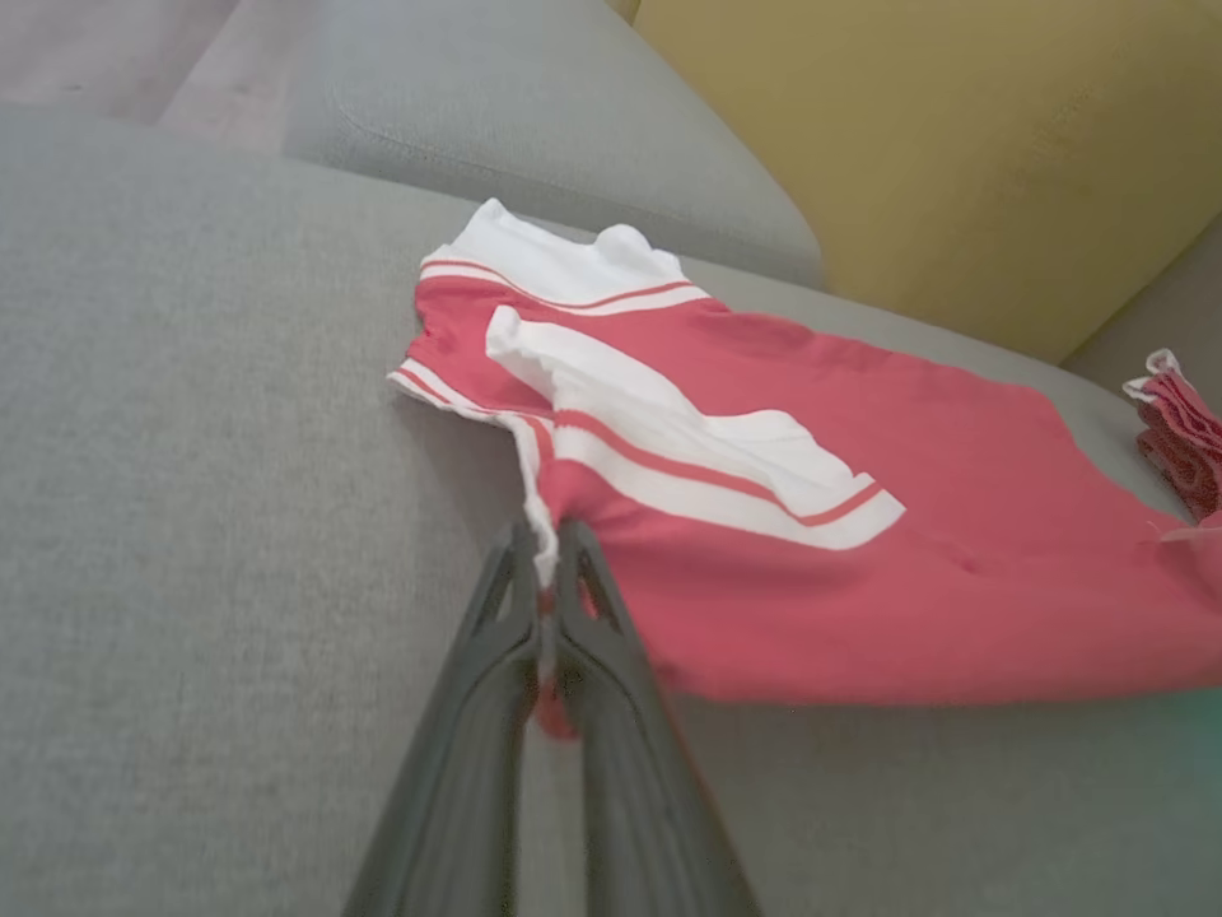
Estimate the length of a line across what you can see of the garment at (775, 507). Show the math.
True size ≈ 34.3 cm
Opposite edges: (407, 358), (1212, 684)
Size in pixels = √((1212 − 407)² + (684 − 358)²) = 869 px
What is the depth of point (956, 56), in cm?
60.7
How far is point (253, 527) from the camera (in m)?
0.177
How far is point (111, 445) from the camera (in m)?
0.180
